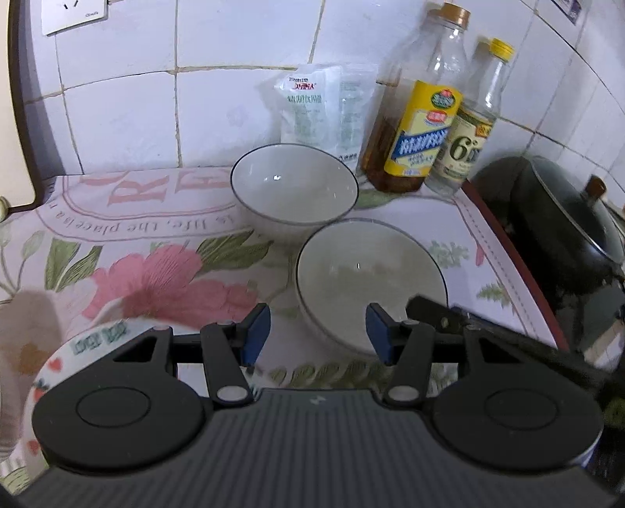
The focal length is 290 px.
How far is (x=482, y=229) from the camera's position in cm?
37.8

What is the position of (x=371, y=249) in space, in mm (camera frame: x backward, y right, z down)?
(-245, 48, 6)

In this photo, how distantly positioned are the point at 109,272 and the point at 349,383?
23.7 cm

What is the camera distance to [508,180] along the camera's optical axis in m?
0.51

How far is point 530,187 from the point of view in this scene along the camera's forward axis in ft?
1.15

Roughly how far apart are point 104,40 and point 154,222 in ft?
0.71

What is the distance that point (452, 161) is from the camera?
0.37 meters

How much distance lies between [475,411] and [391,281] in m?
0.20

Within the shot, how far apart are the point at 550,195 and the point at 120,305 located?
52.4 cm

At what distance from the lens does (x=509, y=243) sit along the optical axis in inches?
14.39

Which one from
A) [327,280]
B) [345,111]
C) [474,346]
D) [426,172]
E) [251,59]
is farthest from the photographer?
[426,172]

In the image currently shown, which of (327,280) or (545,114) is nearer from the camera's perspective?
(327,280)

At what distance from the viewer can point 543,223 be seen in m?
0.32

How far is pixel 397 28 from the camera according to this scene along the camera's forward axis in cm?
25.8

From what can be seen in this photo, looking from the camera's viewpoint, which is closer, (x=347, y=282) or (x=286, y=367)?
(x=286, y=367)

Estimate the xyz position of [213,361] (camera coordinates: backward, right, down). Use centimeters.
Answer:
(-7.3, -2.9, 3.3)

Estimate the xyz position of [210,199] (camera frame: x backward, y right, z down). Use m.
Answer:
(-0.311, -0.117, -0.049)

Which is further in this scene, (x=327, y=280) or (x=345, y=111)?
(x=345, y=111)

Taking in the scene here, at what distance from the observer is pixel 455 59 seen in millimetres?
256

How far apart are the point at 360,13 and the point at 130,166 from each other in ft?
1.11

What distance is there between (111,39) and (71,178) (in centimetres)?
19.3

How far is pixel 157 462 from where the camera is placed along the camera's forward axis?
1.42 inches

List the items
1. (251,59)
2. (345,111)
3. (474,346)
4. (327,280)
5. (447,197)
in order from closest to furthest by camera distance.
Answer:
1. (474,346)
2. (327,280)
3. (251,59)
4. (345,111)
5. (447,197)
